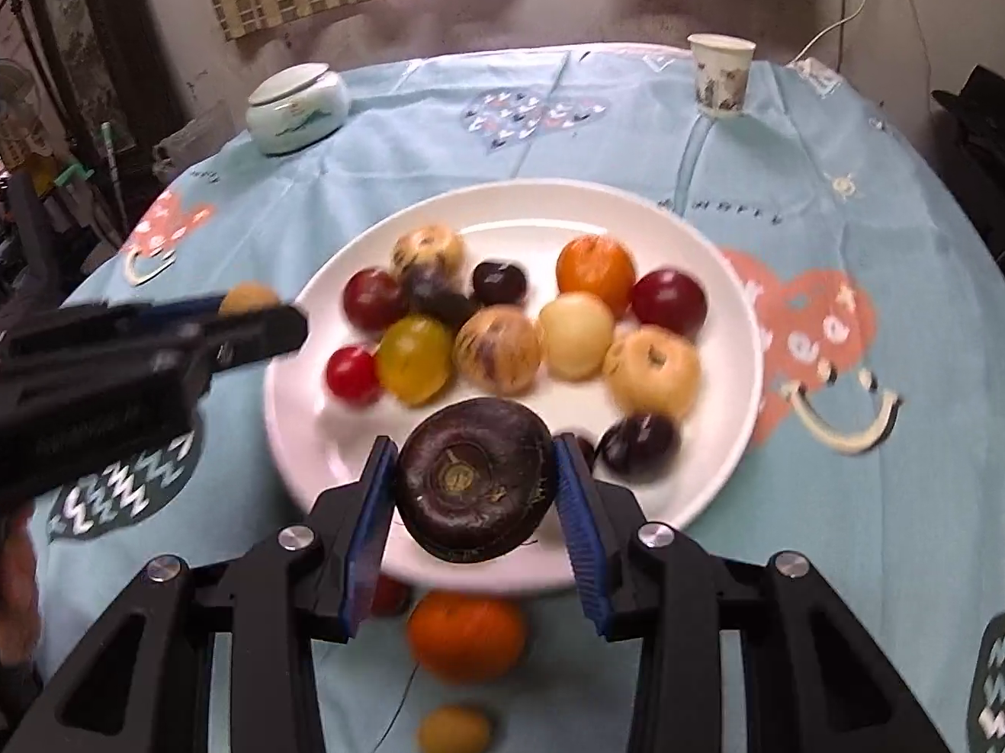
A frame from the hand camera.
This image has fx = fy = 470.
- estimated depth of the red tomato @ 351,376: 0.232 m
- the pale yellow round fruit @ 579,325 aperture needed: 0.034 m
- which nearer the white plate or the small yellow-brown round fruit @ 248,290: the small yellow-brown round fruit
